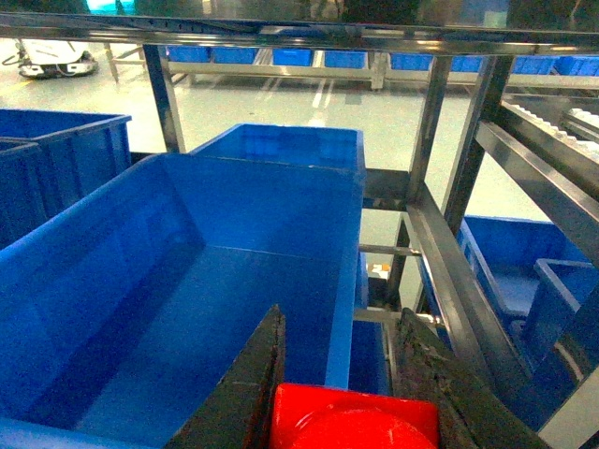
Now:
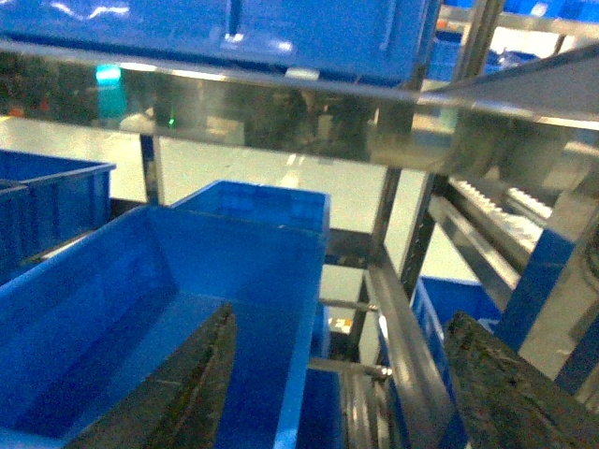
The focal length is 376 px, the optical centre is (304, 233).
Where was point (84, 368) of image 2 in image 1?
[113, 328]
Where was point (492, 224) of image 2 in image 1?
[557, 146]
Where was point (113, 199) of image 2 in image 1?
[134, 153]
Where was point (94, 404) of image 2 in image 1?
[126, 366]
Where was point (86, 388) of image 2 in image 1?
[116, 349]
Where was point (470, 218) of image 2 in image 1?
[528, 143]
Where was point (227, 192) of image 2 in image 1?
[250, 135]
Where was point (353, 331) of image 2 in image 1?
[392, 277]
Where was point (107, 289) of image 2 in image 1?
[128, 245]
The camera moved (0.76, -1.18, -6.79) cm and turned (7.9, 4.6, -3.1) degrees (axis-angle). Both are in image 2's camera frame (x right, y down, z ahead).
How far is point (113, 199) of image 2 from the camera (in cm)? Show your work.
Same point in image 1: (134, 153)
Lens distortion: small
Without the rotation = (134, 153) rotated by (-7.9, -4.6, 3.1) degrees = (104, 194)
Parallax in x = 104 − 113 = -9 px, too small to triangulate
Depth by eye ≈ 110.9 cm
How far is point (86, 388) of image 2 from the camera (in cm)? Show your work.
Same point in image 1: (116, 349)
Lens distortion: small
Without the rotation = (116, 349) rotated by (-7.9, -4.6, 3.1) degrees = (57, 403)
Parallax in x = 57 − 86 = -29 px
Pixels from centre = 57 − 304 = -247 px
Depth = (focal length × move right − pixels from centre × move ahead) / parallax = (376 × 0.76 − (-247) × (-6.79)) / (-29) = (285.76 − 1677.13) / (-29) = -1391.37 / (-29) = 48.0 cm
